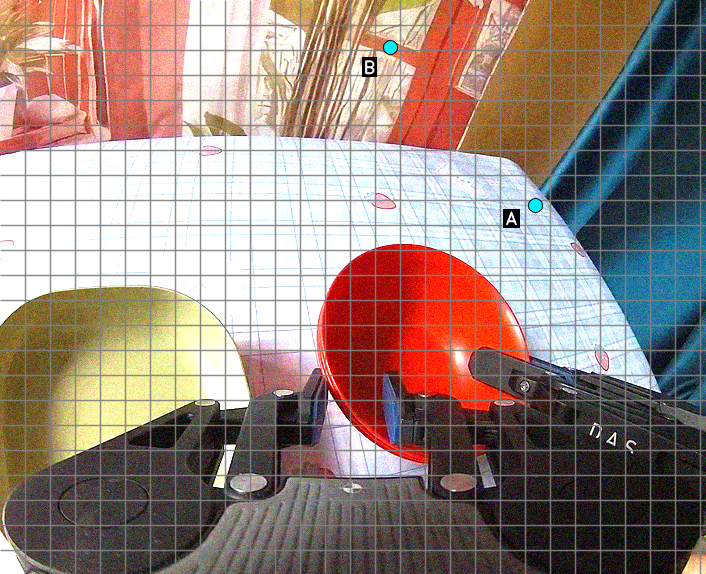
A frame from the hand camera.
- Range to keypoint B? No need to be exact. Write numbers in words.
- three hundred sixty-four millimetres
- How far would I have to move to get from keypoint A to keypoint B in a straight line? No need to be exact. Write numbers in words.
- two hundred seventy-eight millimetres
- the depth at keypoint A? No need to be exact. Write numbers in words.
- four hundred twenty-eight millimetres
